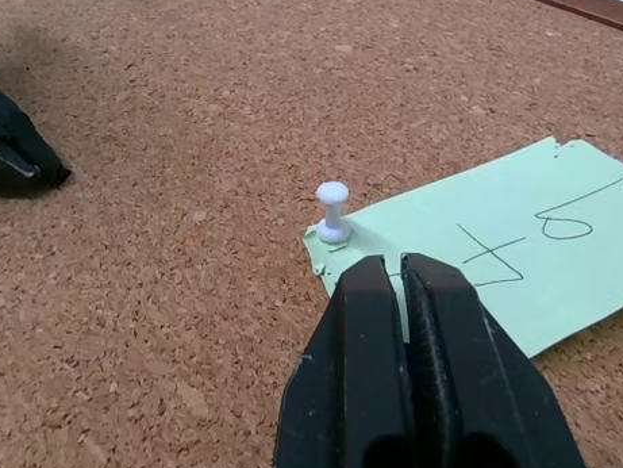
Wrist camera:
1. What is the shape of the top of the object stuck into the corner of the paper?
Its top is rounded, like a small disc.
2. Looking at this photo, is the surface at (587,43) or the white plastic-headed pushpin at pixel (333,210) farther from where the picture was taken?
the surface at (587,43)
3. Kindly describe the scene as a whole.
A speckled brown cork surface fills most of the view, and a pale green note with handwritten marks lies on it at the right, with a white pushpin through its corner. Black gripper jaws extend up from the bottom edge and overlap part of the note. Another dark object is partly visible at the left edge, and a reddish-brown strip appears in the upper right corner.
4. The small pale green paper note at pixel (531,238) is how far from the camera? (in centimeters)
12 cm
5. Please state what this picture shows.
The picture shows a pale green paper note held by a white pushpin on a brown cork surface, with black gripper jaws in the foreground.
